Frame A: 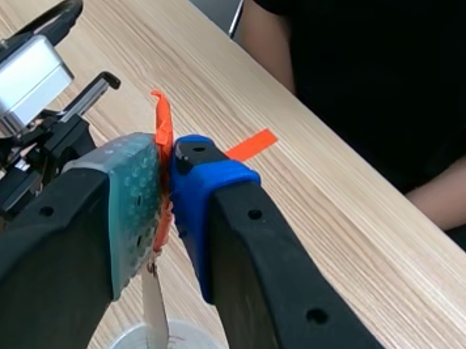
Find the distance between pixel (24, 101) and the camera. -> Approx. 21.8 centimetres
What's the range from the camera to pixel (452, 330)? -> Approx. 48.3 centimetres
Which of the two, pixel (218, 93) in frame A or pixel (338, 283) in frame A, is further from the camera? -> Pixel (218, 93) in frame A
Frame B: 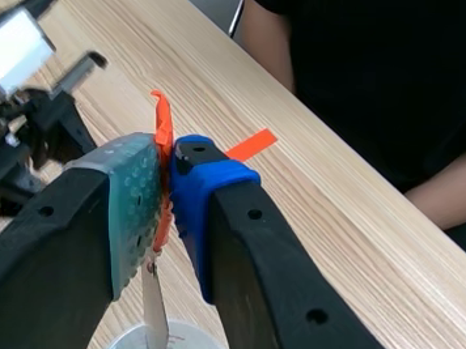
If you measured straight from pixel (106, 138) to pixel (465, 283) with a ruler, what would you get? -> Approx. 38.5 centimetres
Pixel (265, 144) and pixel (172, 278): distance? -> Approx. 18.3 centimetres
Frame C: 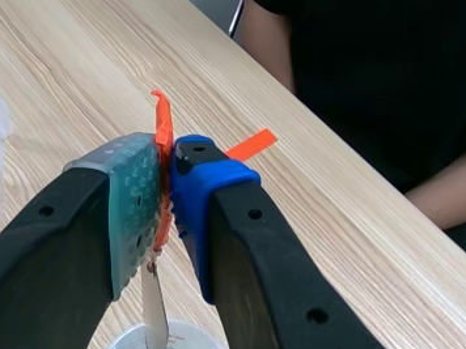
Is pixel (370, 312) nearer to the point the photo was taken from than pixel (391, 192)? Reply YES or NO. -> YES
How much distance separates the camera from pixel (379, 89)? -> Approx. 64.2 centimetres
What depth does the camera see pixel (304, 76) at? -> Approx. 71.7 centimetres
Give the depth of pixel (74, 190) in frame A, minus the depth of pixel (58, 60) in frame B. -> -47.6 centimetres
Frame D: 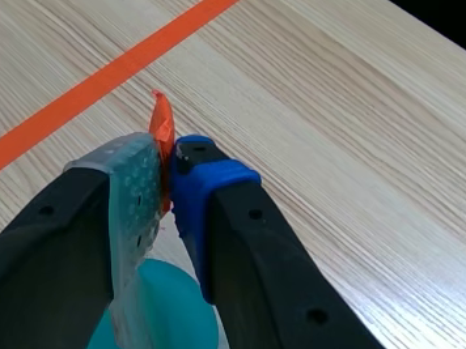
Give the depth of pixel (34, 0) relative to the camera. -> Approx. 38.5 centimetres
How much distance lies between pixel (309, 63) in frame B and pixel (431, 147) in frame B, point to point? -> Approx. 19.5 centimetres
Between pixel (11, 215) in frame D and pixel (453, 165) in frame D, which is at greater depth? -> Pixel (453, 165) in frame D
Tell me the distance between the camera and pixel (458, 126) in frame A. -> Approx. 63.3 centimetres
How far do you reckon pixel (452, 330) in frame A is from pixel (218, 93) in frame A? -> Approx. 33.8 centimetres
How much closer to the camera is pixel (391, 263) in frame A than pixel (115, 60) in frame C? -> 7.7 centimetres
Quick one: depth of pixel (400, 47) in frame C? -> Approx. 59.2 centimetres
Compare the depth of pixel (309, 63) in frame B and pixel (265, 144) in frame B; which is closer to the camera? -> Pixel (265, 144) in frame B
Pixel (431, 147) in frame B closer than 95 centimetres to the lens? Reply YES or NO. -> YES
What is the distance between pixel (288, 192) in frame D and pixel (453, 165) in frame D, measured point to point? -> Approx. 12.2 centimetres
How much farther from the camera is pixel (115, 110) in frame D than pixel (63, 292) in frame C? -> 26.2 centimetres
